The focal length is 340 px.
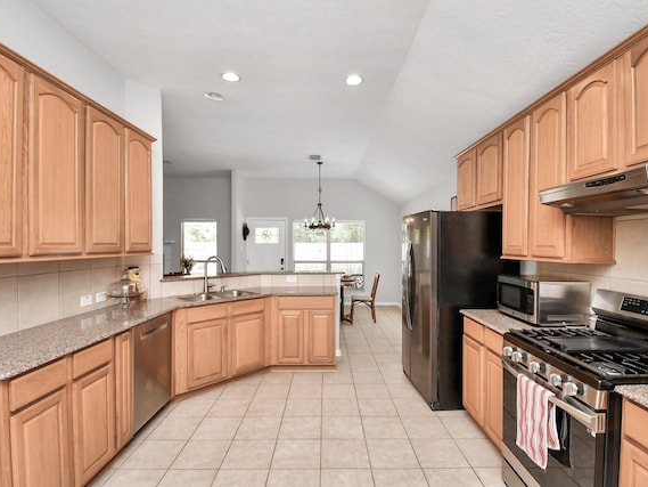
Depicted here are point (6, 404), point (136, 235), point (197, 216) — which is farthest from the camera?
point (197, 216)

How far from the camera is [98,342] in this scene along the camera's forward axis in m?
2.03

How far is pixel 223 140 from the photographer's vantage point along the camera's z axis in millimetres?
5092

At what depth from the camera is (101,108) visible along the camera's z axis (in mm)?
2467

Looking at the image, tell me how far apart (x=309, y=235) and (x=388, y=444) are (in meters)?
5.74

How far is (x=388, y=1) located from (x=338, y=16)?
1.12 feet

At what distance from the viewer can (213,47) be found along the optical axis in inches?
105

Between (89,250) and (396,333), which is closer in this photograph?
(89,250)

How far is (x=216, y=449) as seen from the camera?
2376 millimetres

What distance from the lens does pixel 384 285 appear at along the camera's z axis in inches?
311

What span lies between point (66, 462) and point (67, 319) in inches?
40.2

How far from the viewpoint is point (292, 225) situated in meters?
7.87

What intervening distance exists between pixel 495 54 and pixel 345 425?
2.87 m

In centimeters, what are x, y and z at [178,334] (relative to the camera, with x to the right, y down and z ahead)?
(-129, 81, 306)

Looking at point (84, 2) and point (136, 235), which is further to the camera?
point (136, 235)

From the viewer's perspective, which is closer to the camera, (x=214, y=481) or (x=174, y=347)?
(x=214, y=481)

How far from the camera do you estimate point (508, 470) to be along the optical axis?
198 centimetres

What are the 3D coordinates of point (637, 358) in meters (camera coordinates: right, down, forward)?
(1.45, 0.53, 1.55)

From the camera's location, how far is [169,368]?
9.77 ft

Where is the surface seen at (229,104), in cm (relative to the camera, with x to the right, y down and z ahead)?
(-103, -152, 377)

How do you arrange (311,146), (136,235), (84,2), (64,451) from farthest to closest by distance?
(311,146) > (136,235) > (84,2) > (64,451)

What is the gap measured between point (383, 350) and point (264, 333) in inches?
68.1

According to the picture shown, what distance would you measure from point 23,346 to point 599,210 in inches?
123
